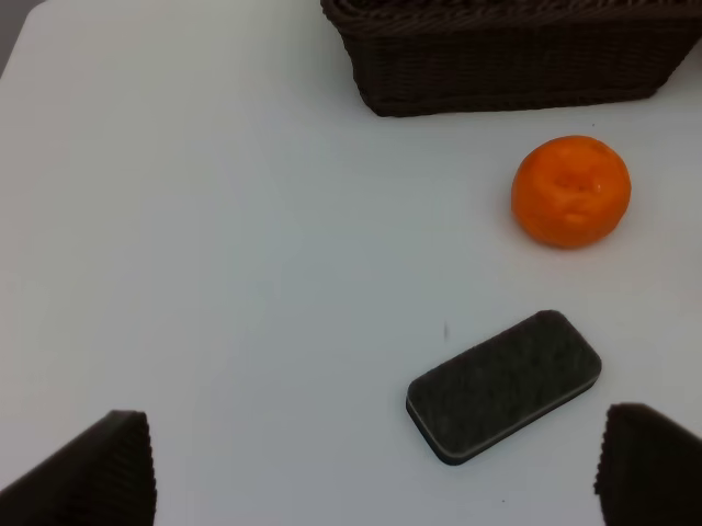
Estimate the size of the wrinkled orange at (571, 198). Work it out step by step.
True span ≈ 7.5 cm
Edge pixels: (571, 136), (571, 249)
Span in the image = 249 - 136 = 113 px
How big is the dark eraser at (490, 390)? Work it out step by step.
True span ≈ 11.4 cm
Edge pixels: (420, 432), (582, 336)
Span in the image = √((582 - 420)² + (432 - 336)²) = 188 px
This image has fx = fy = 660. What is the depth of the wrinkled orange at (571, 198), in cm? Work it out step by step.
Distance from the camera = focal length × true span / span in the image = 660 × 7.5 / 113 = 43.8 cm
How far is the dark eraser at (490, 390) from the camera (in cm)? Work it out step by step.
Distance from the camera = focal length × true span / span in the image = 660 × 11.4 / 188 = 40.0 cm
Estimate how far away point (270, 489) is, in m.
0.36
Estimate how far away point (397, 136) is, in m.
0.51
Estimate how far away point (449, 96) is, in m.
0.50
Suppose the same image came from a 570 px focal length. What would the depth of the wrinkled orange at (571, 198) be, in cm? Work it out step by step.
Distance from the camera = focal length × true span / span in the image = 570 × 7.5 / 113 = 37.8 cm
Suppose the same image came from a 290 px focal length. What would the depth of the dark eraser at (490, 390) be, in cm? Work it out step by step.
Distance from the camera = focal length × true span / span in the image = 290 × 11.4 / 188 = 17.6 cm
